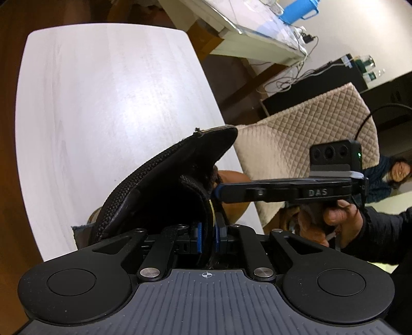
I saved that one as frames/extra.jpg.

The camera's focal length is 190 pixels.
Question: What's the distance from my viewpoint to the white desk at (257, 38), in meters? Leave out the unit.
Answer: 0.535

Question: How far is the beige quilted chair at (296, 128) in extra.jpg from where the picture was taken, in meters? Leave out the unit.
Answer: 0.867

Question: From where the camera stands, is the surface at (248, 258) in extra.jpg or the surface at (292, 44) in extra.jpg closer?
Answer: surface at (248, 258) in extra.jpg

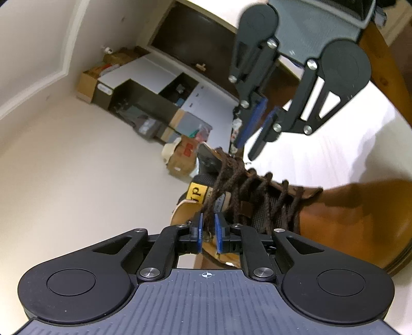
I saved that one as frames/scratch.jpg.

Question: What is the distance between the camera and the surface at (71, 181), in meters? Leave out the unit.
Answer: 1.608

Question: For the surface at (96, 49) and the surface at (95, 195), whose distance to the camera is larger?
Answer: surface at (96, 49)

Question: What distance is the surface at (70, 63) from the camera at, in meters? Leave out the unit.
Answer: 1.776

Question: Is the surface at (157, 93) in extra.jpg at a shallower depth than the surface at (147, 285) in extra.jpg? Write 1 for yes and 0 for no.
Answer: 0

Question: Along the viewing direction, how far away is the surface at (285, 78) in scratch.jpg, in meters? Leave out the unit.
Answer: 2.530

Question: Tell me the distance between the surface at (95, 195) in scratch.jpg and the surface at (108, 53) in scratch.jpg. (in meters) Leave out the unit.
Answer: 2.320

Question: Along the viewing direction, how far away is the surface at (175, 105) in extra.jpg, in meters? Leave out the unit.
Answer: 0.337

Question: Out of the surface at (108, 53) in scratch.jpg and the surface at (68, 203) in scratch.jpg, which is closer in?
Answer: surface at (68, 203) in scratch.jpg

